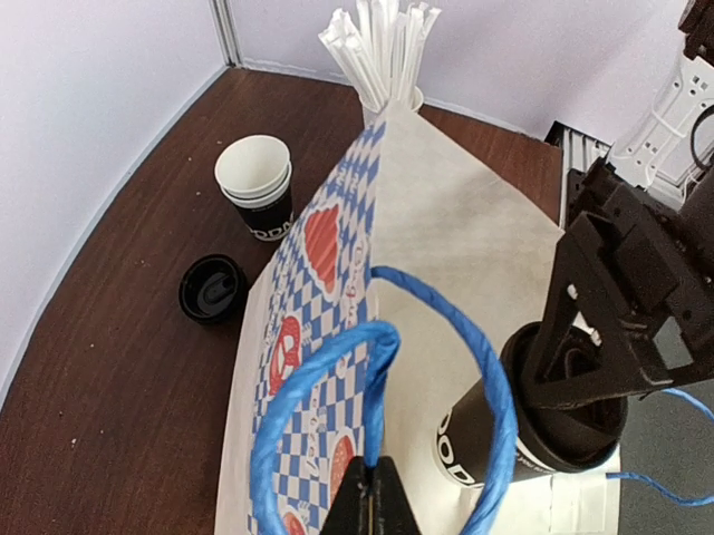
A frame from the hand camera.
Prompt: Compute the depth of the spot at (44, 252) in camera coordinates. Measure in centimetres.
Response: Roughly 44.4 centimetres.

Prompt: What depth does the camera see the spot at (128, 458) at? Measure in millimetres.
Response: About 366 millimetres from the camera.

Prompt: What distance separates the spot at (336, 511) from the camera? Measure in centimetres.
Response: Depth: 6.6 centimetres.

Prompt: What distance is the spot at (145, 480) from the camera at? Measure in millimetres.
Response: Depth: 356 millimetres.

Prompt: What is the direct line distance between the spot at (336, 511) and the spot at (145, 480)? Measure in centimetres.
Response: Straight line: 43.8 centimetres.

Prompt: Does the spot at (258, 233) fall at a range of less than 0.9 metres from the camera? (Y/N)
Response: Y

